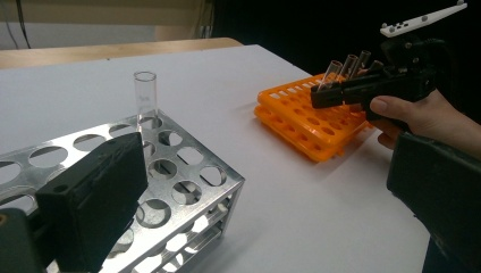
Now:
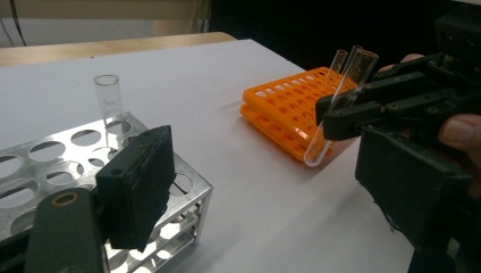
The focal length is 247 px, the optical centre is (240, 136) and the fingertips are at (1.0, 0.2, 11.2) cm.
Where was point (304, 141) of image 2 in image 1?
[319, 141]
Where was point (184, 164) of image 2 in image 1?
[215, 157]
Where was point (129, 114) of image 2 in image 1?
[159, 111]
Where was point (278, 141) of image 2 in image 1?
[292, 141]
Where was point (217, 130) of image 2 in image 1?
[232, 130]
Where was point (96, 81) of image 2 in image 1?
[136, 76]
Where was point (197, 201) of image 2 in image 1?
[227, 196]
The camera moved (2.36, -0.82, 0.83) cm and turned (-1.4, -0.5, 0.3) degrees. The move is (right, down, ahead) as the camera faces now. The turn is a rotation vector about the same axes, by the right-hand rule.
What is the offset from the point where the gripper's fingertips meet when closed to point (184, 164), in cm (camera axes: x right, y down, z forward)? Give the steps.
In image 1: (215, 157)
Lens distortion: small
Corrected for the turn = (215, 157) rotated by (1.4, 0.5, -0.3) degrees = (217, 151)
Disparity in x = 217 − 184 = 33 px
Pixels from centre = 217 − 240 = -23 px
Depth = (focal length × move right − pixels from centre × move ahead) / disparity = (247 × 2.36 − (-23) × 0.83) / 33 = (582.92 − (-19.09)) / 33 = 602.01 / 33 = 18.2 cm
Right of the camera = (x − centre x) × depth / focal length = (184 − 240) × 18.2 / 247 = -4.1 cm
Down from the camera = (y − centre y) × depth / focal length = (164 − 136) × 18.2 / 247 = 2.1 cm
From the fingertips = (right, down, depth) − fingertips = (-4.1, 2.1, 18.2) − (1.0, 0.2, 11.2) = (-5.1, 1.9, 7.0) cm
Between the fingers? no
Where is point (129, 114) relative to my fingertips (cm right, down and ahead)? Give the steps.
In image 1: (159, 111)
Lens distortion: small
Corrected for the turn = (159, 111) rotated by (1.4, 0.5, -0.3) degrees = (161, 105)
Disparity in x = 161 − 129 = 32 px
Pixels from centre = 161 − 240 = -79 px
Depth = (focal length × move right − pixels from centre × move ahead) / disparity = (247 × 2.36 − (-79) × 0.83) / 32 = (582.92 − (-65.57)) / 32 = 648.49 / 32 = 20.3 cm
Right of the camera = (x − centre x) × depth / focal length = (129 − 240) × 20.3 / 247 = -9.1 cm
Down from the camera = (y − centre y) × depth / focal length = (114 − 136) × 20.3 / 247 = -1.8 cm
From the fingertips = (right, down, depth) − fingertips = (-9.1, -1.8, 20.3) − (1.0, 0.2, 11.2) = (-10.1, -2.0, 9.1) cm
Between the fingers? no
